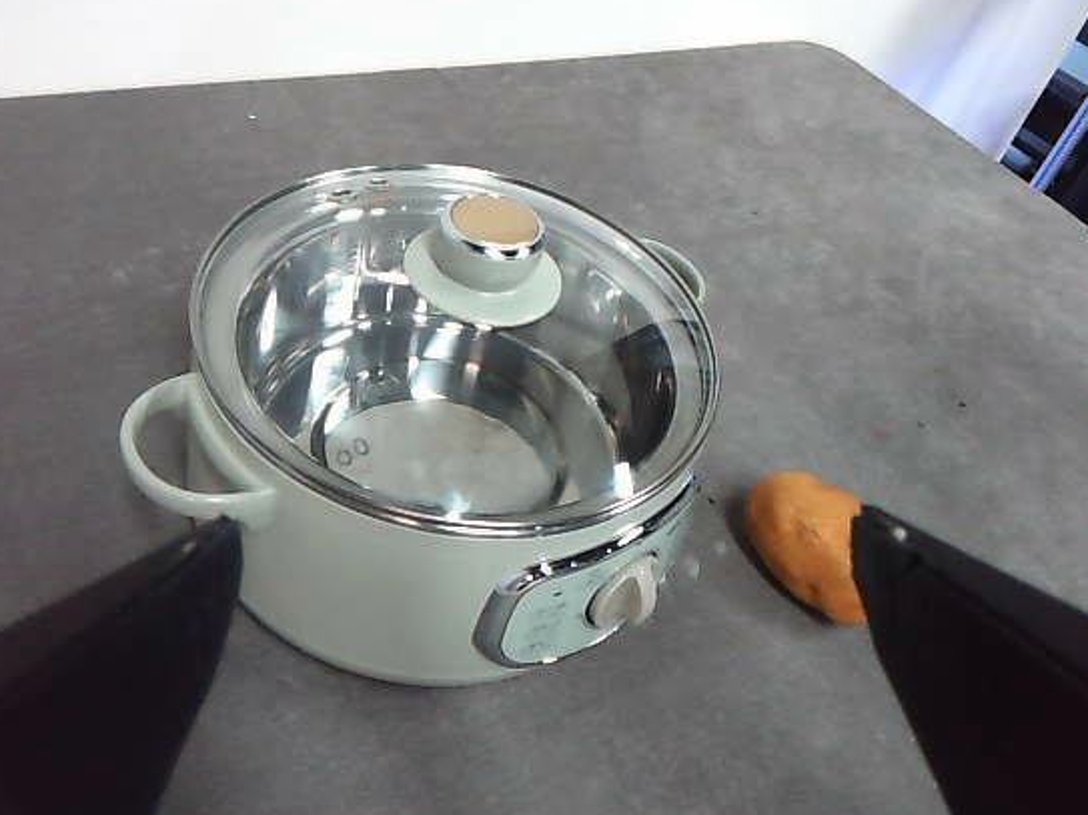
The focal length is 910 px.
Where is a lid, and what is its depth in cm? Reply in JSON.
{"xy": [455, 345], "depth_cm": 52.8}
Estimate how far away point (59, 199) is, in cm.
62.8
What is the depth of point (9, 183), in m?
0.628
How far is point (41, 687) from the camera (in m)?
0.087
